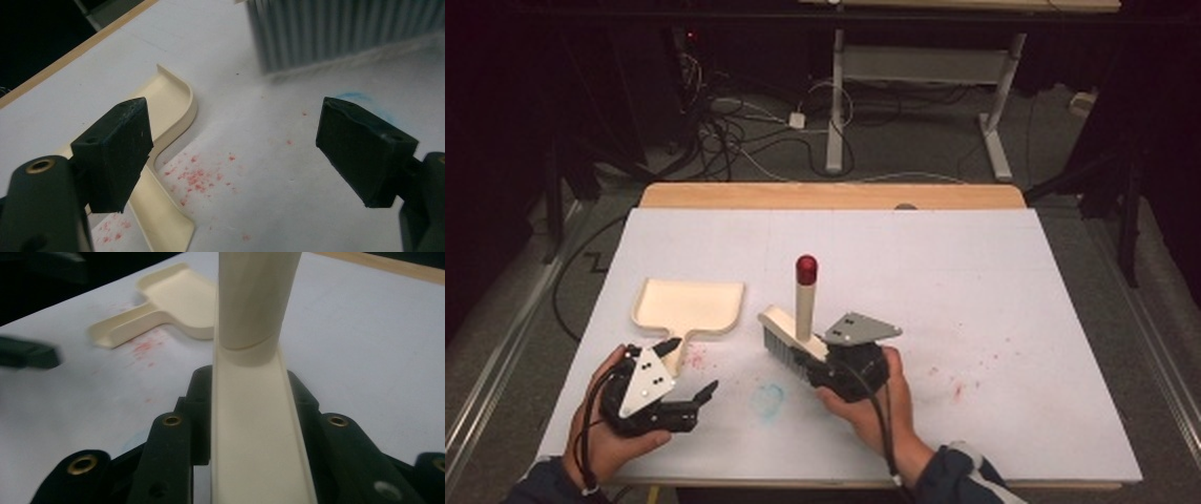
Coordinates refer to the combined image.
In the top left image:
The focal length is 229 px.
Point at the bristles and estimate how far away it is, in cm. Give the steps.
Location: (340, 32)
Edge pixels: (254, 36), (414, 36)
Size in the image = 414 - 254 = 160 px
True size ≈ 13.2 cm
Depth = focal length · true size / size in the image = 229 · 13.2 / 160 = 18.9 cm
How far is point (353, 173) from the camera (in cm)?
8.4
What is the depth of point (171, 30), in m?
0.336
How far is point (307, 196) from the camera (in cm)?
14.8
